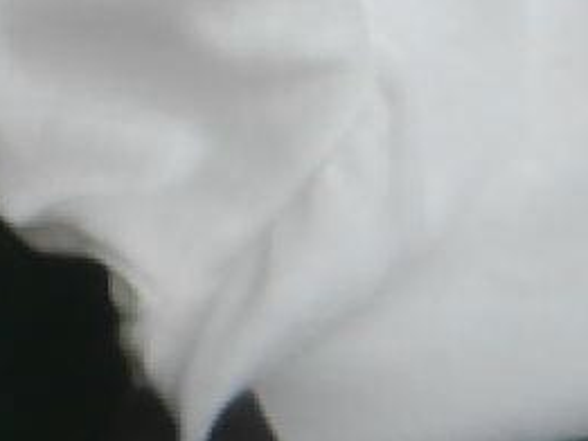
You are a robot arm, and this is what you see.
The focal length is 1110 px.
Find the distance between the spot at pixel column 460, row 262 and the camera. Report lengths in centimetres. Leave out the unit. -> 15.5
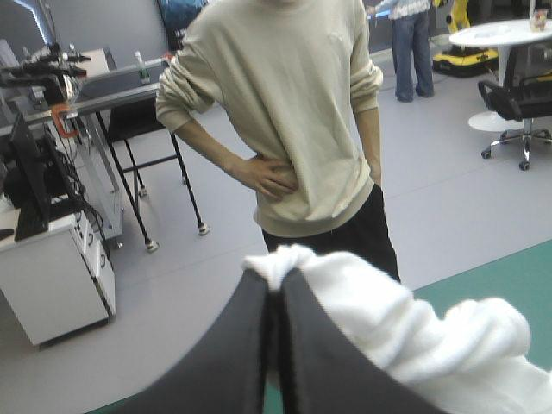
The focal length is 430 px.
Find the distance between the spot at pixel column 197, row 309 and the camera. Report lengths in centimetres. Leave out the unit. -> 247.9
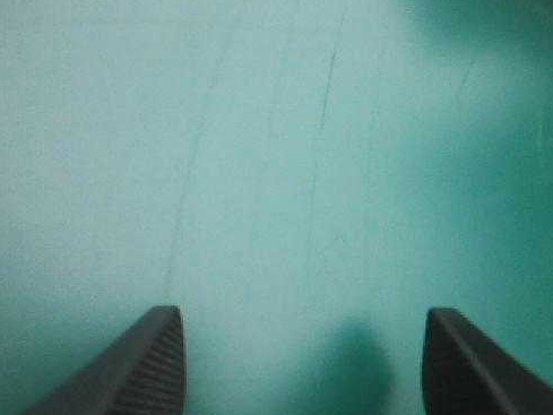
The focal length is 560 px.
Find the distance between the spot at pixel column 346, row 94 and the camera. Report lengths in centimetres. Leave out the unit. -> 14.1
